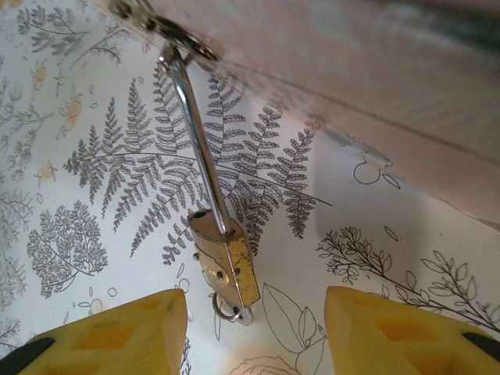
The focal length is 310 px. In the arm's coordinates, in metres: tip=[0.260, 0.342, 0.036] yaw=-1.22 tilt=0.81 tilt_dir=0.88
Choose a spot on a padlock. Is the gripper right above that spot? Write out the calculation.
Padlock: pixel (226, 261)
Where the gripper would land: (282, 296)
Offset right in the image: about -0.007 m
Offset up in the image: about 0.012 m
Image right, in the arm's axes = (cos(yaw), sin(yaw)) = (cos(-1.22), sin(-1.22)) = (0.344, -0.939)
Image up, in the arm's axes = (-sin(yaw), cos(yaw)) = (0.939, 0.344)
Move = offset right * image right + offset up * image up = -0.007 * (0.344, -0.939) + 0.012 * (0.939, 0.344) = (0.009, 0.011) m
Goal = tip + move = (0.260, 0.342) + (0.009, 0.011) = (0.269, 0.353) m
Length of the move = sqrt(0.009^2 + 0.011^2) = 0.014 m
Lined up (within 0.02 m)? 0.014 < 0.02, so yes
